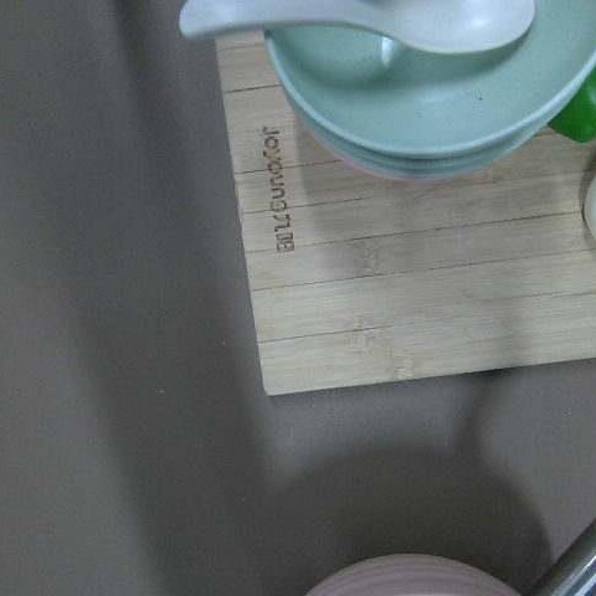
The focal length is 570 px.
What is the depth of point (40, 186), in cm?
34.5
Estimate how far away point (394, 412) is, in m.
0.357
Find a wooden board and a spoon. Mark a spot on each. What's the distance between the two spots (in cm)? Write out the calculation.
Wooden board: pixel (472, 272), depth ≈ 32.9 cm
Spoon: pixel (431, 25), depth ≈ 24.5 cm
Difference across the image ≈ 11.0 cm
Depth difference = 32.9 − 24.5 = 8.4 cm
Total distance = √(difference across the image² + depth difference²) = √(11.0² + 8.4²) = 13.8 cm
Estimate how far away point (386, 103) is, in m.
0.261
